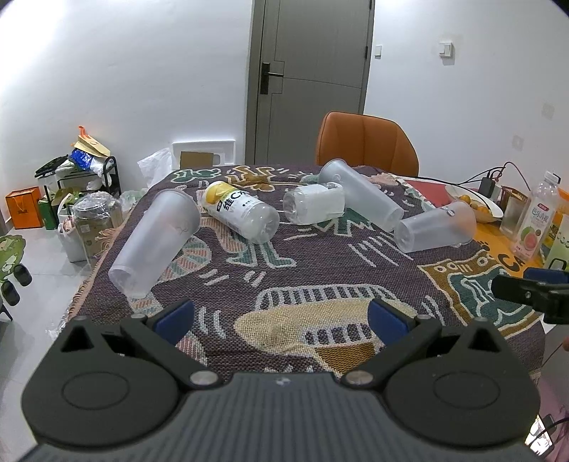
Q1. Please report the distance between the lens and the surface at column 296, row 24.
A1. 53.1 inches

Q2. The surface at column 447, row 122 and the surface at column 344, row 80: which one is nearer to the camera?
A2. the surface at column 447, row 122

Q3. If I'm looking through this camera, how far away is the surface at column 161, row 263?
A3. 12.2 inches

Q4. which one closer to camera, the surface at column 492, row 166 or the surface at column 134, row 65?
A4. the surface at column 492, row 166

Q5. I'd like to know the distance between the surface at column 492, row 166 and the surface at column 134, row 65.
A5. 82.1 inches

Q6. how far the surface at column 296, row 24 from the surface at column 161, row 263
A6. 71.5 inches

